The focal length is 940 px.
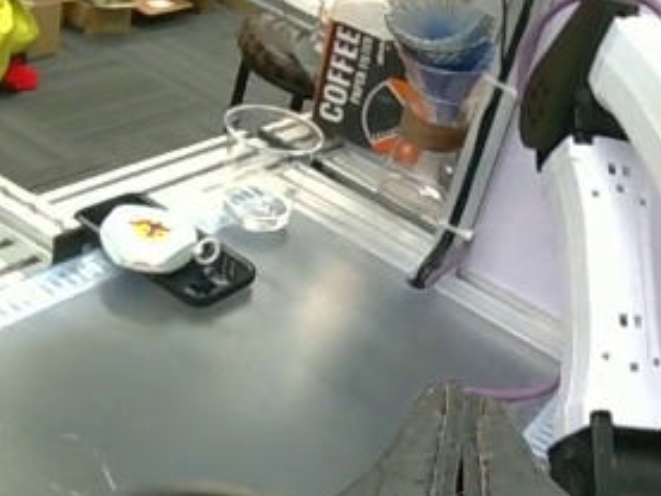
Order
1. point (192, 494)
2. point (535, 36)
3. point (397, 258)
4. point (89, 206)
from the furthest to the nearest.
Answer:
point (397, 258), point (89, 206), point (535, 36), point (192, 494)

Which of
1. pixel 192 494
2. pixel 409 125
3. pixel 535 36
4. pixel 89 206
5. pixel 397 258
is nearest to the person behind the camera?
pixel 192 494

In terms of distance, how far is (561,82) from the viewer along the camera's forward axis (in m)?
0.583

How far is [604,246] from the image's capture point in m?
0.558

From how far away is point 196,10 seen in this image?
143.77 inches

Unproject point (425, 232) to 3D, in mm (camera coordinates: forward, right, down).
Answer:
(972, 101, -16)

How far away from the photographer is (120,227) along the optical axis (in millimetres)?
773

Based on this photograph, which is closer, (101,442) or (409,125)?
(101,442)

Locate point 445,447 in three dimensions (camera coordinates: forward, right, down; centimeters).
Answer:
(11.2, 1.4, 2.4)

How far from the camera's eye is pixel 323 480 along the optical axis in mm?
628

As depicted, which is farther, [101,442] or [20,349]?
[20,349]

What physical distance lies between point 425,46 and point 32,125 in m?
1.942

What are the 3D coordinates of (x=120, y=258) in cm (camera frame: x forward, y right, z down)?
(76.2, -16.0, 0.9)

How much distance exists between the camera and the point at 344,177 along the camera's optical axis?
103.6 centimetres

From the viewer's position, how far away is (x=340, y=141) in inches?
43.38

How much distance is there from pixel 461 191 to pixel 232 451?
1.154ft

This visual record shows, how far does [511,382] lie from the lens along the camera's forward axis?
0.767 metres

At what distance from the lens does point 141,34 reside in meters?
3.342

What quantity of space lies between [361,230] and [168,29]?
265.4 centimetres

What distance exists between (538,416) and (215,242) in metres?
0.304

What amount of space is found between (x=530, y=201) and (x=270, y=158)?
308 millimetres

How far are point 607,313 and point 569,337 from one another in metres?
0.033
